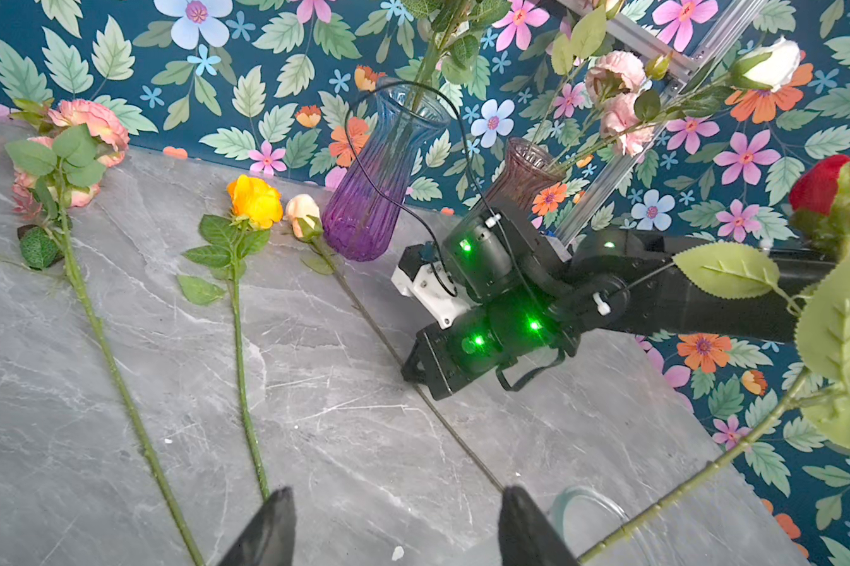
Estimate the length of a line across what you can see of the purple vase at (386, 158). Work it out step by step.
Real span ~ 23.5 cm
Opposite edges: (339, 253), (421, 89)
Span in the image = sqrt((421 - 339)**2 + (253 - 89)**2) = 183 px
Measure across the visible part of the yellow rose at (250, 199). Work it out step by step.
Real span ~ 7.6 cm
Opposite edges: (227, 187), (281, 216)
Span in the image = sqrt((281 - 227)**2 + (216 - 187)**2) = 61 px
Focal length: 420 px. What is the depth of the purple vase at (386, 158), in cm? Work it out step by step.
Depth = focal length * real span / span in the image = 420 * 23.5 / 183 = 53.9 cm
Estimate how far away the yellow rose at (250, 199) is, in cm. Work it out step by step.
Depth = focal length * real span / span in the image = 420 * 7.6 / 61 = 52.3 cm
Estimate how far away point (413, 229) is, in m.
0.755
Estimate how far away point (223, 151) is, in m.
0.658
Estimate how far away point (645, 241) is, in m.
0.330
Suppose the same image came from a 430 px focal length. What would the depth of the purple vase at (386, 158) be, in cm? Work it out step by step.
Depth = focal length * real span / span in the image = 430 * 23.5 / 183 = 55.2 cm
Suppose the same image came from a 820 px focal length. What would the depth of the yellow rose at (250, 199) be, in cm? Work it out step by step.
Depth = focal length * real span / span in the image = 820 * 7.6 / 61 = 102.2 cm
